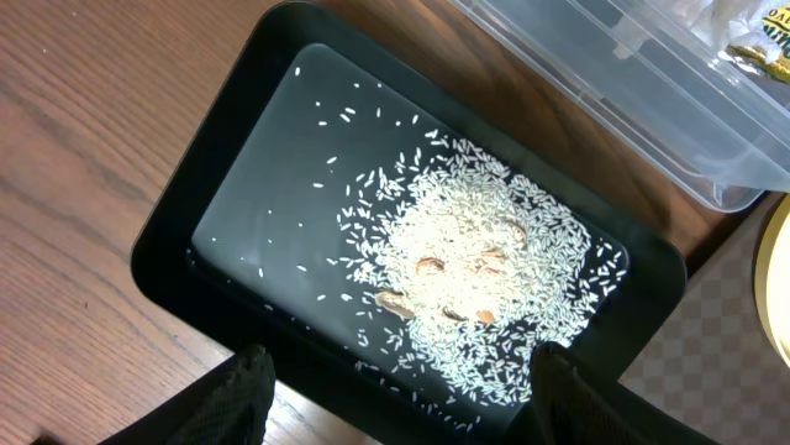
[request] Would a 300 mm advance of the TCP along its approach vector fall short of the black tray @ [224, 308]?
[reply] No
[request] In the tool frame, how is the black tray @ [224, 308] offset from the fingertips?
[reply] 112 mm left, 90 mm down and 136 mm forward
